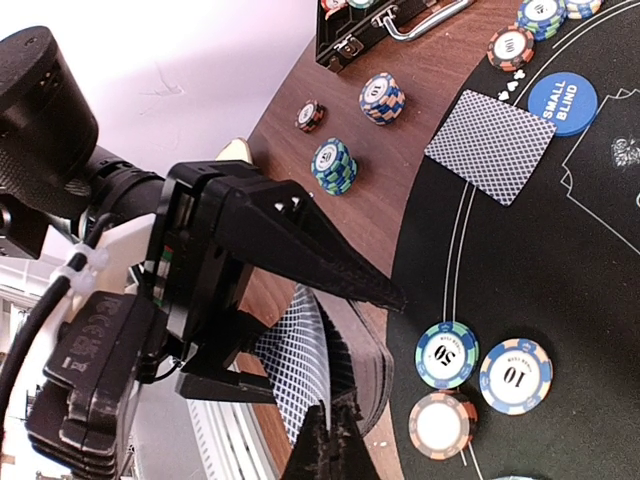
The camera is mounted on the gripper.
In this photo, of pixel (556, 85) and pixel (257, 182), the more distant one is pixel (556, 85).
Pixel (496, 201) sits 19.3 centimeters from the camera.
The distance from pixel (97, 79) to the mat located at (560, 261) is 61.1 centimeters.
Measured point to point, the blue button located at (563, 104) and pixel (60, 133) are 26.7 centimeters apart.
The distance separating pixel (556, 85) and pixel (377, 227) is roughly 17.2 centimeters.
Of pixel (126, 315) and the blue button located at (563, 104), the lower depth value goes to pixel (126, 315).
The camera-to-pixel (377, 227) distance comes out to 26.6 centimeters.
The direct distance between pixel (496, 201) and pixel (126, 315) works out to 20.1 centimeters.
